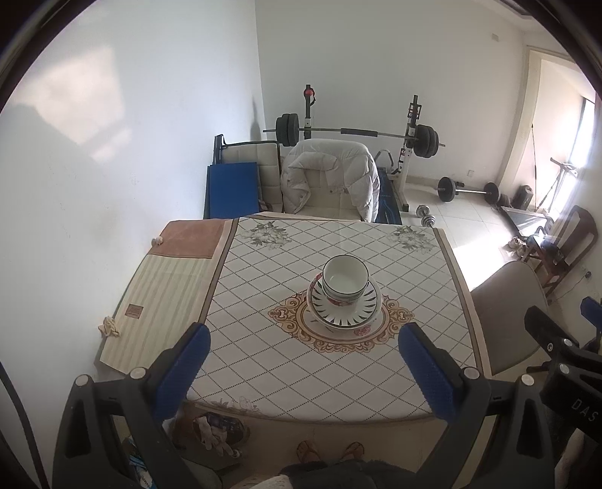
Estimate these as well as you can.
<question>What depth does the camera see the white jacket @ (329, 176) at?
[A] 1279mm
[B] 2594mm</question>
<answer>A</answer>
<question>Measured from the camera, is the striped cloth @ (164, 294) farther than the surface at (172, 169)?
[A] No
[B] Yes</question>
<answer>A</answer>
<question>how far away is the white jacket @ (329, 176) from the table @ (263, 301)
[A] 1439mm
[B] 893mm</question>
<answer>B</answer>
<question>Which of the surface at (307, 126) and the surface at (283, 274) is the camera farther from?
[A] the surface at (283, 274)
[B] the surface at (307, 126)</question>
<answer>B</answer>
<question>Tell me the distance from the viewpoint to the table @ (263, 301).
[A] 632mm
[B] 322mm
[C] 165mm
[D] 1237mm</question>
<answer>A</answer>
<question>How far is the surface at (221, 306) from where the picture was taken?
[A] 624mm
[B] 312mm
[C] 1248mm</question>
<answer>A</answer>
